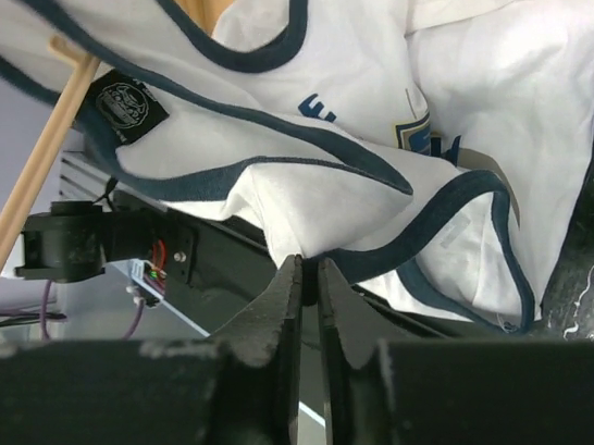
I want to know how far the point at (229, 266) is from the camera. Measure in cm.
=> ~47.6 cm
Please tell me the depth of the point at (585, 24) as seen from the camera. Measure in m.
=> ~0.200 m
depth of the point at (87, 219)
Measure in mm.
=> ~464 mm
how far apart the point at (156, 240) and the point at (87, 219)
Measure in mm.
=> ~100 mm
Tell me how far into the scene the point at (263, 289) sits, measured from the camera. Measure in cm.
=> ~11.2 cm
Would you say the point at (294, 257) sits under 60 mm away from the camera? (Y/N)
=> N
